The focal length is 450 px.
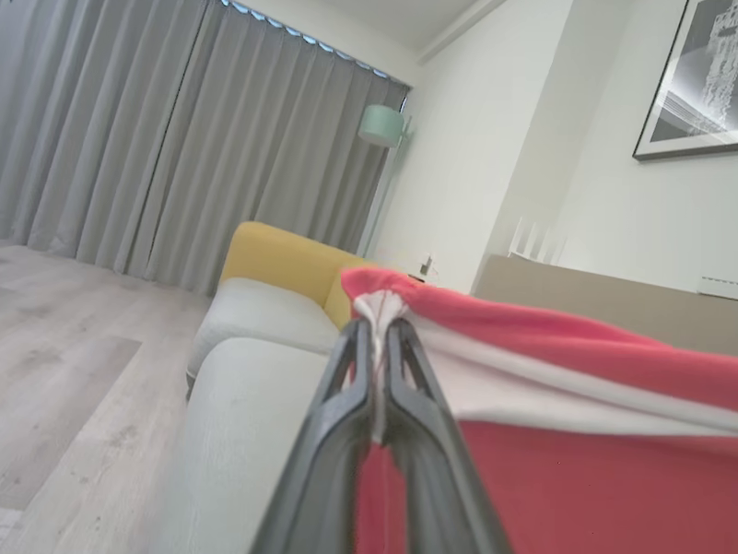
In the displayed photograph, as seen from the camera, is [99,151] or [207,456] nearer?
[207,456]

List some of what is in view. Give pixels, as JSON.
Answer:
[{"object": "garment", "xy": [664, 501]}]

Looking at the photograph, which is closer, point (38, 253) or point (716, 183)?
point (716, 183)

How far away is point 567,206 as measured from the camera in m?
1.894

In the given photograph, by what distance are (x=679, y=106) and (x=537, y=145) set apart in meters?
0.501

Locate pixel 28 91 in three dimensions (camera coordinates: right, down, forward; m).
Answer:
(-2.202, -1.199, 2.926)

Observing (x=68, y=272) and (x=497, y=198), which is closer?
(x=497, y=198)

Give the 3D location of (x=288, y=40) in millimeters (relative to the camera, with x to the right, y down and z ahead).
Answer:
(-587, -1738, 3379)

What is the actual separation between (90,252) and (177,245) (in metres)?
0.566

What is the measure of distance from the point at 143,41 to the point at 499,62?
93.49 inches

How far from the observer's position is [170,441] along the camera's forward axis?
1.338m

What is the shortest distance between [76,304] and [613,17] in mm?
2788

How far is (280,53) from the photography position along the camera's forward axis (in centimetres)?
337.3

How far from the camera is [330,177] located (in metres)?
3.580

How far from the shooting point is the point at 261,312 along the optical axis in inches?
73.17

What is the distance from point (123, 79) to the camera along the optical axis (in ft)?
10.117

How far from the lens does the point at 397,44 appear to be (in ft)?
11.720

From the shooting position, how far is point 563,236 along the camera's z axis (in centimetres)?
185.3
